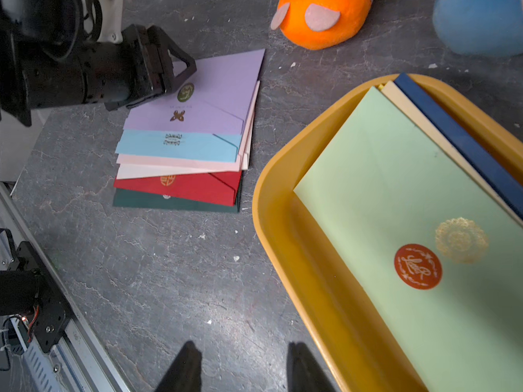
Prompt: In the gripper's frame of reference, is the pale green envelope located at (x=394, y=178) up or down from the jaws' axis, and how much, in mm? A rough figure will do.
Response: 20 up

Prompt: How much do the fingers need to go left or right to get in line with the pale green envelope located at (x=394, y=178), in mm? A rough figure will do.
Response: 101 right

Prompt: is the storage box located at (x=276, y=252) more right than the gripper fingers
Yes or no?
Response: Yes.

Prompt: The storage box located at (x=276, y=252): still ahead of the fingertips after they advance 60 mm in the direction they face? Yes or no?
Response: Yes.

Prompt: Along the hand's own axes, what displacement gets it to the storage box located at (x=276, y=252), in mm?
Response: 21 right, 38 down, 107 forward

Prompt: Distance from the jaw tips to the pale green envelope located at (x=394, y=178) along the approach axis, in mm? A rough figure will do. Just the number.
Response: 110

